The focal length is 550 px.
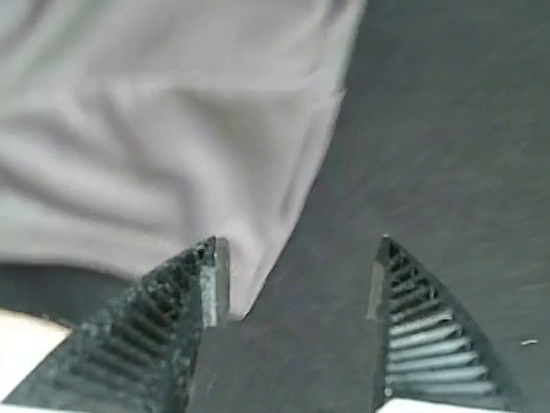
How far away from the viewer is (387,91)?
0.685 ft

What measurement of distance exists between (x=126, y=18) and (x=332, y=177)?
98 millimetres

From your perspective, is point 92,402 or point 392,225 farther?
point 392,225

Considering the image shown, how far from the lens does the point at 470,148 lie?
8.78 inches

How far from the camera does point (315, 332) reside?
0.829 ft

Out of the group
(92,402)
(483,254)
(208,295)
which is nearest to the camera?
(92,402)

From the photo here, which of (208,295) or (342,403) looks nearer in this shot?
(208,295)

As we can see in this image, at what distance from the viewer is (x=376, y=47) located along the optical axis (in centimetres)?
20.1

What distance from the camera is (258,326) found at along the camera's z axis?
0.812 ft

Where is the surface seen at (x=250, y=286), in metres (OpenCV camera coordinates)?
(-0.010, 0.034, 0.236)

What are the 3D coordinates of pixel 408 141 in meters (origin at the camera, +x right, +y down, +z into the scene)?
(0.052, -0.026, 0.219)

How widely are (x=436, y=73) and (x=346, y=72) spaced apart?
34mm

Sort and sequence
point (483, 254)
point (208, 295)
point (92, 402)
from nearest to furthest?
point (92, 402) → point (208, 295) → point (483, 254)

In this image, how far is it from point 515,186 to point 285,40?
113mm

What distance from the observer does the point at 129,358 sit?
0.261ft

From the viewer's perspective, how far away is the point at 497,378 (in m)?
0.077

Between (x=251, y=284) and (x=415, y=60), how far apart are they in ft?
0.366

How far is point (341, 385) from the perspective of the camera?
267 mm

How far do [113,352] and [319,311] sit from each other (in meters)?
0.175

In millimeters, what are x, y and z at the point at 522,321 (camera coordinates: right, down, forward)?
(111, 51, 261)

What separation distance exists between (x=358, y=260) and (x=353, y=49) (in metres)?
0.089

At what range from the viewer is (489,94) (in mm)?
214

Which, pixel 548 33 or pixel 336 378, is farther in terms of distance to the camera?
pixel 336 378
